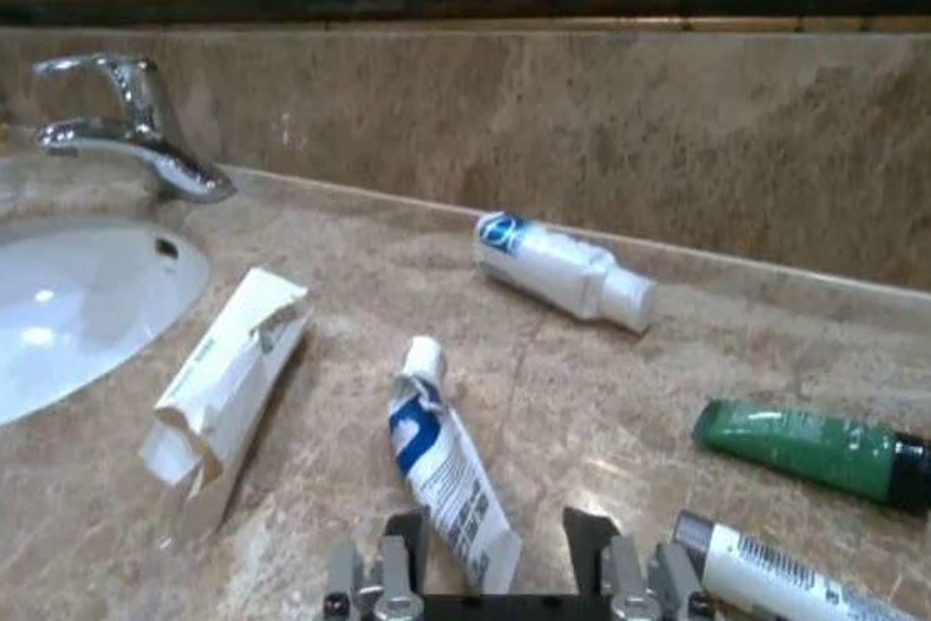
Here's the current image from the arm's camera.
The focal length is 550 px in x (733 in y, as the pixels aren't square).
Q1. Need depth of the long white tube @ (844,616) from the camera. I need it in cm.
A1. Around 19 centimetres

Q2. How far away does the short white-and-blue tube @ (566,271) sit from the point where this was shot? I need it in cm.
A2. Around 35 centimetres

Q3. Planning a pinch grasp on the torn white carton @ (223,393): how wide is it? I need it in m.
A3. Around 0.05 metres

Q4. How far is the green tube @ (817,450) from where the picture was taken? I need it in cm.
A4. Around 24 centimetres

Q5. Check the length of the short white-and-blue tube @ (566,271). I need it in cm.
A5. Around 13 centimetres

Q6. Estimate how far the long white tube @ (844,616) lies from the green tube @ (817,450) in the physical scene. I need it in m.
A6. Around 0.07 metres

